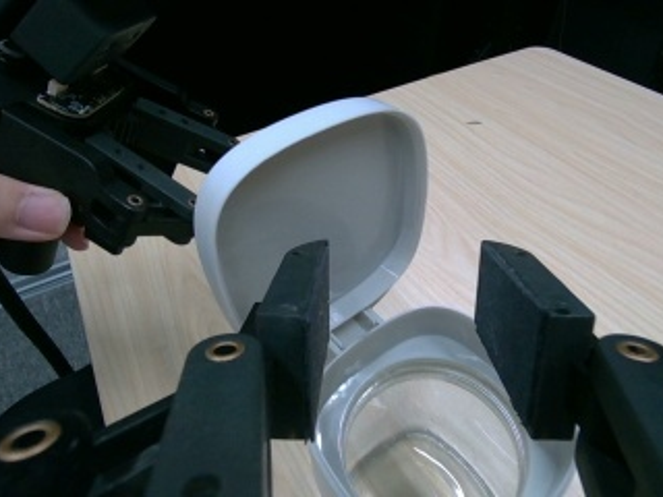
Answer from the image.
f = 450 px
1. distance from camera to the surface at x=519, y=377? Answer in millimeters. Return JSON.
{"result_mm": 82}
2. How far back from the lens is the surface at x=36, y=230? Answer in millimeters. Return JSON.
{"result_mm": 170}
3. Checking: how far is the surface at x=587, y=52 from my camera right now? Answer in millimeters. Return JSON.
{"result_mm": 1340}
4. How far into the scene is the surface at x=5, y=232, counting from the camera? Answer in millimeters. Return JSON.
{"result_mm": 172}
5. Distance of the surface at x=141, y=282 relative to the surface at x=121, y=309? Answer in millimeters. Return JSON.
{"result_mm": 24}
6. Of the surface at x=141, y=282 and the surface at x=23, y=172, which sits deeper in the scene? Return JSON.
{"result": "surface at x=141, y=282"}
